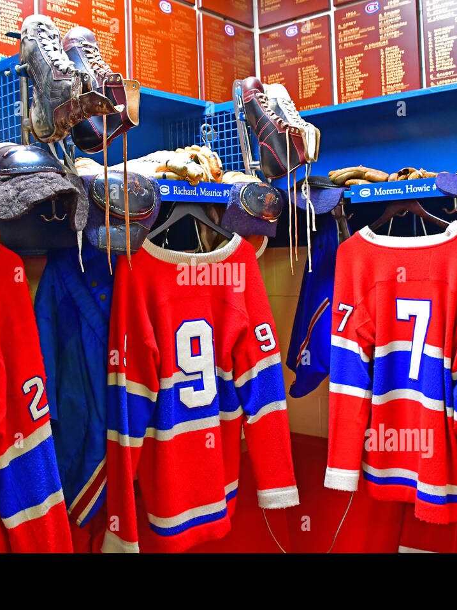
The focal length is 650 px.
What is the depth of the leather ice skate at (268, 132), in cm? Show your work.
Edges: (254, 77), (272, 179)
Real size ≈ 31.2 cm
Size in pixels = √((272 − 254)² + (179 − 77)²) = 104 px
Depth = focal length × real size ÷ size in pixels = 650 × 31.2 ÷ 104 = 195.0 cm
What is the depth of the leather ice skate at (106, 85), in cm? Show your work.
Edges: (81, 26), (93, 153)
Real size ≈ 28.8 cm
Size in pixels = √((93 − 81)² + (153 − 26)²) = 128 px
Depth = focal length × real size ÷ size in pixels = 650 × 28.8 ÷ 128 = 146.2 cm
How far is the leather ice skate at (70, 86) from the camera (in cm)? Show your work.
Edges: (31, 15), (108, 114)
Real size ≈ 28.1 cm
Size in pixels = √((108 − 31)² + (114 − 15)²) = 125 px
Depth = focal length × real size ÷ size in pixels = 650 × 28.1 ÷ 125 = 146.1 cm
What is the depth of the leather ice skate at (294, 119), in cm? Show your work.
Edges: (263, 83), (316, 161)
Real size ≈ 28.5 cm
Size in pixels = √((316 − 263)² + (161 − 83)²) = 94 px
Depth = focal length × real size ÷ size in pixels = 650 × 28.5 ÷ 94 = 197.1 cm
